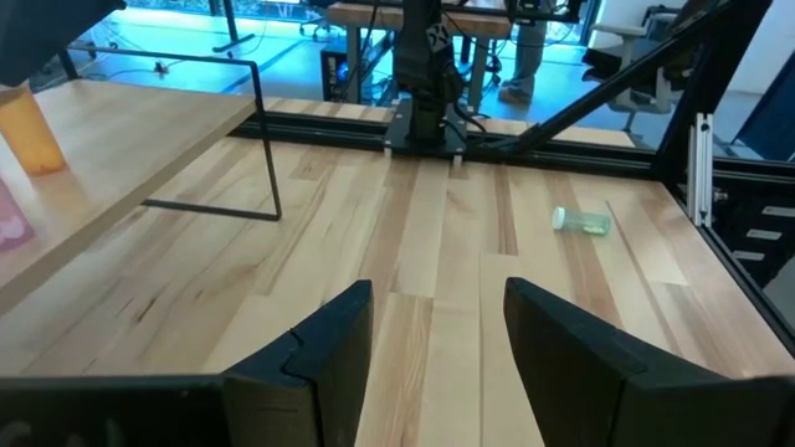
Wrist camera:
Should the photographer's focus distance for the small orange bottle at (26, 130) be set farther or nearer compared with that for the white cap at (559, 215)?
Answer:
Nearer
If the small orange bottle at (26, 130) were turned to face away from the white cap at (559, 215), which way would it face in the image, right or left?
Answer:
Left
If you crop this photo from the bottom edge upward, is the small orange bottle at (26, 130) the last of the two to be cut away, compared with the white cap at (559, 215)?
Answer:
Yes
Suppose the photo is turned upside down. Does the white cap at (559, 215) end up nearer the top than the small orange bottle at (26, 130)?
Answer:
Yes
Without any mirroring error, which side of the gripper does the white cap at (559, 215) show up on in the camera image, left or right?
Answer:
Right
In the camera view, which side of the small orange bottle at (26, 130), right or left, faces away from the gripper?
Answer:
Left
